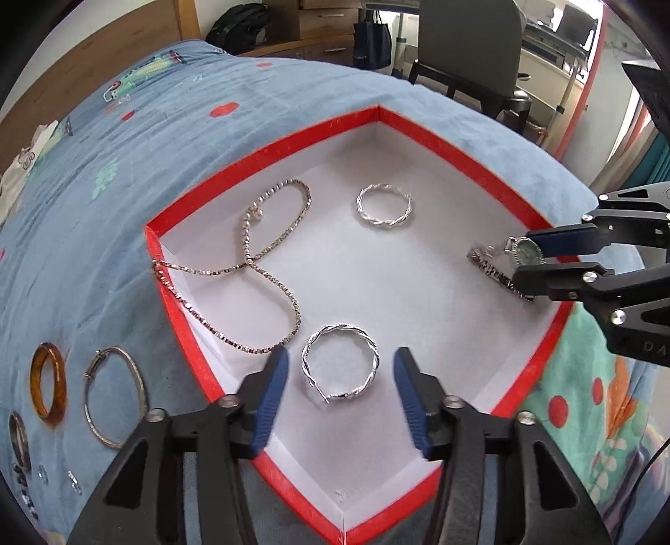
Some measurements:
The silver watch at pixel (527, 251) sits 12.0 cm from the camera.
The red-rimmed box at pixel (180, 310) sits 11.4 cm from the camera.
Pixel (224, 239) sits 16.1 cm from the camera.
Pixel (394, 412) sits 11.8 cm from the camera.
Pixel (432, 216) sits 17.3 cm from the camera.
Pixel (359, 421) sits 11.6 cm from the camera.
